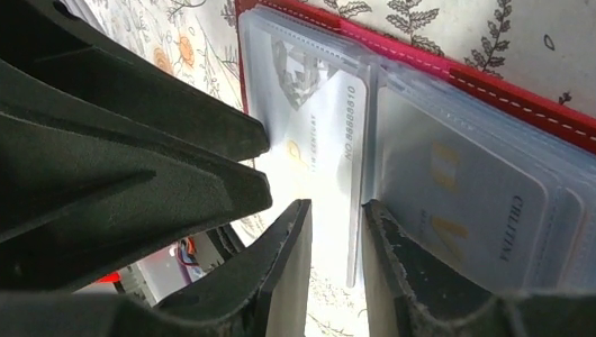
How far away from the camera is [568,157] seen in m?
0.088

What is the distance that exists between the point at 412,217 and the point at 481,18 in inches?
2.17

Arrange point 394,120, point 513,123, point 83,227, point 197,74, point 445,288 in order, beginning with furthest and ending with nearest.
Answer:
point 197,74
point 83,227
point 394,120
point 513,123
point 445,288

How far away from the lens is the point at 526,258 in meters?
0.098

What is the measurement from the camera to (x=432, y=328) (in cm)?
4.3

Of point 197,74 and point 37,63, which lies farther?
point 197,74

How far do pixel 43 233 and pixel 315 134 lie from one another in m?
0.084

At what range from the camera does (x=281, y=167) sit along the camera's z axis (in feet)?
0.619

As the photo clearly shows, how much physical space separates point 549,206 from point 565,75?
0.086ft

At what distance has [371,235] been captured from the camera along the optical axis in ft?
0.381

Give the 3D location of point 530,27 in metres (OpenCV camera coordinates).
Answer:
(0.047, -0.029, 0.094)

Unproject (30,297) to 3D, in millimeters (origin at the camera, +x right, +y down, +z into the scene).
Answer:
(-18, 9, 35)

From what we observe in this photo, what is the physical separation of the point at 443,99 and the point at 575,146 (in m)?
0.030

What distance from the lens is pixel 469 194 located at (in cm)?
10.7

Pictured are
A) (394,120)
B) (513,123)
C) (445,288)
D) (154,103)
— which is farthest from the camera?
(154,103)

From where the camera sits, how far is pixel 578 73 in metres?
0.089

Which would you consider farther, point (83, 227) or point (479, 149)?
point (83, 227)

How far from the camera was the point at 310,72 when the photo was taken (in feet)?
0.476

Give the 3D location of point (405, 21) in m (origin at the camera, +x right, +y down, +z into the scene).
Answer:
(0.028, -0.038, 0.122)

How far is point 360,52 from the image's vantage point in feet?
0.435

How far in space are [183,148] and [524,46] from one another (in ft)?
0.301

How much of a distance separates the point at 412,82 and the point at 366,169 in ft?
0.111

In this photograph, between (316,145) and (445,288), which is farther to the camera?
(316,145)
